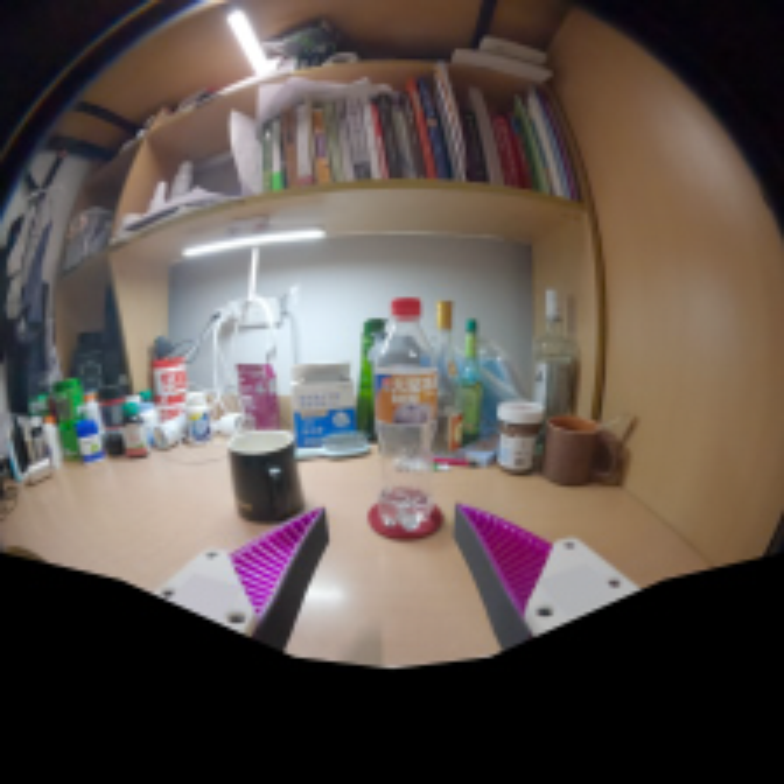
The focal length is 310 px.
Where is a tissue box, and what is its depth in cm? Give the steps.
Pixel: (323, 397)
Endpoints: (292, 406), (355, 406)
Size in the image = 355 - 292 = 63 px
Actual size ~ 12.7 cm
Depth = focal length * actual size / size in the image = 310 * 12.7 / 63 = 62.5 cm
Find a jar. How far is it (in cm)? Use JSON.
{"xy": [519, 421], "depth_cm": 45.7}
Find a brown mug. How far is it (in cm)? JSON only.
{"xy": [579, 449], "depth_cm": 39.9}
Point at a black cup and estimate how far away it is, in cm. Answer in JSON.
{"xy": [264, 474], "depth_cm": 32.5}
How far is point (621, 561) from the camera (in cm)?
22.1
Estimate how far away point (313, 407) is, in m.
0.589
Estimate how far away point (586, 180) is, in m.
0.373
